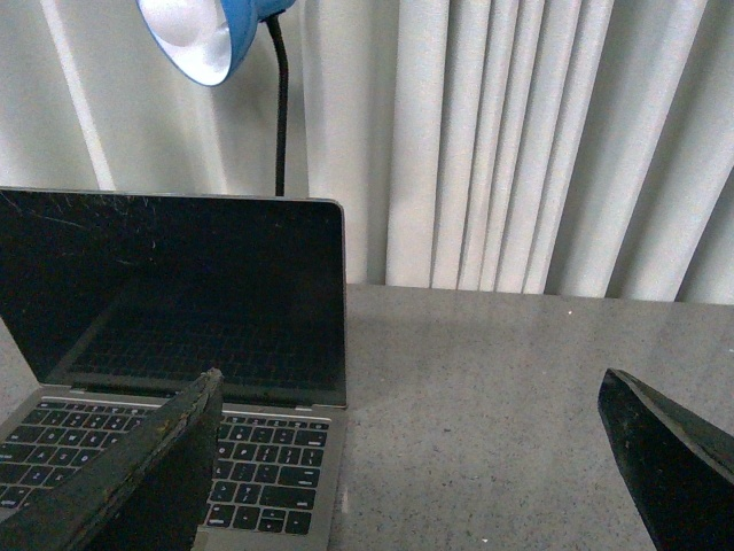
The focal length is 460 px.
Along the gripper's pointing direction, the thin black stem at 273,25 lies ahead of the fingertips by 40.9 centimetres.
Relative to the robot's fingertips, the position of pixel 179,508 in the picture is lower.
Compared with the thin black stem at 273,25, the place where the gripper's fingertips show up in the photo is lower.
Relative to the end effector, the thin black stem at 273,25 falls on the left.
